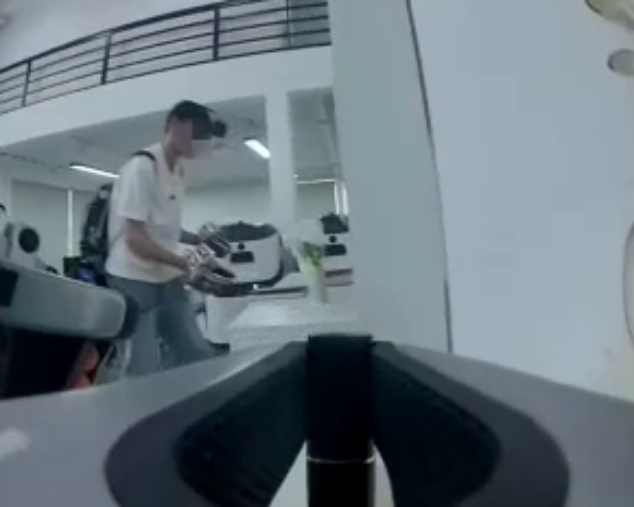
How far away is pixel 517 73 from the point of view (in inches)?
12.36

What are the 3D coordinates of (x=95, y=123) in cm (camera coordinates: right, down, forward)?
(-236.1, -125.0, 295.8)

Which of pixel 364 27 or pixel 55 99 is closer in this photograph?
pixel 364 27

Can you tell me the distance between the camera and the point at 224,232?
215.3cm

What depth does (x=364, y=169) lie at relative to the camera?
806 mm

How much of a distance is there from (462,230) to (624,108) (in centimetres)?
49.4

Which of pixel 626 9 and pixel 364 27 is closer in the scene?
pixel 626 9

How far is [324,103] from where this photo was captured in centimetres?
292.1

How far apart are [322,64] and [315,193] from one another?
1.87 m

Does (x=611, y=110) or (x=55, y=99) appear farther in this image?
(x=55, y=99)

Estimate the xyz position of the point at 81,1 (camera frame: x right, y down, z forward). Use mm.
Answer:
(-3041, -2931, 2893)

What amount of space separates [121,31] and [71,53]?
75.8cm

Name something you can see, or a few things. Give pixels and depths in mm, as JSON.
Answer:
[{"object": "slim black tube", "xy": [337, 477], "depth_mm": 118}]

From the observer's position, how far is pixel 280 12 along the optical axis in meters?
2.76

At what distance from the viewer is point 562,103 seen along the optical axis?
0.24 m

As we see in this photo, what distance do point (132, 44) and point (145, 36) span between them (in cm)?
18.5

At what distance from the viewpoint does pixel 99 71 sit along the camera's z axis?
2992 mm

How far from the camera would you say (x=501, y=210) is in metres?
0.44
